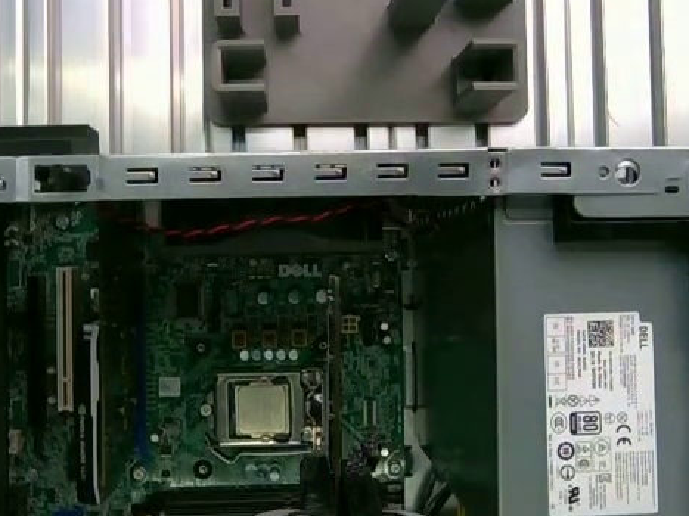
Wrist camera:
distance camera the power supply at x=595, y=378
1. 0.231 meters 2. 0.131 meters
1.
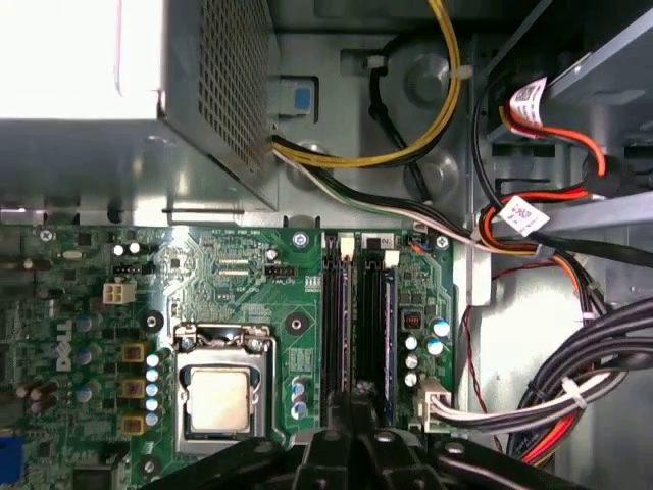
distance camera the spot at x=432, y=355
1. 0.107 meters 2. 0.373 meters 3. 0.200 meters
3.
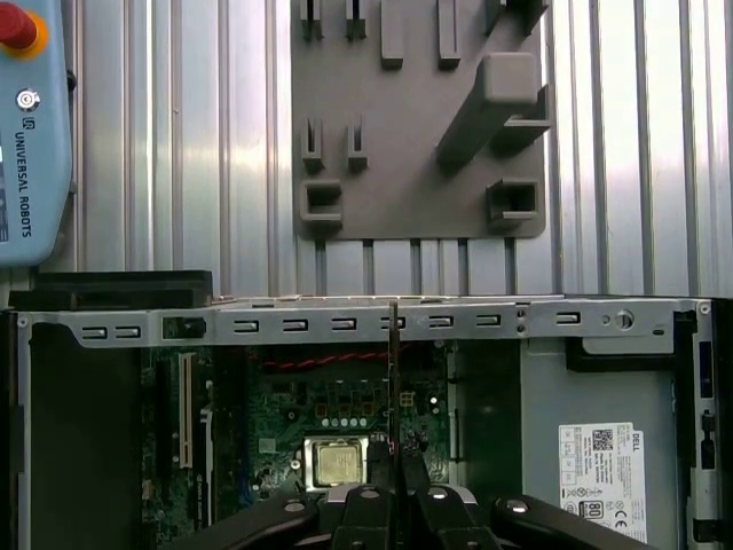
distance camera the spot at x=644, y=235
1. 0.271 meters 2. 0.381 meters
2.
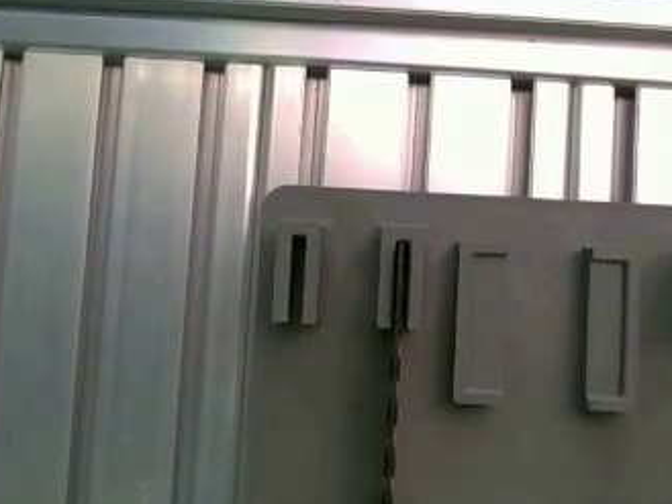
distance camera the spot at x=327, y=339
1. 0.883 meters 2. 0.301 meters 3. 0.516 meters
2.
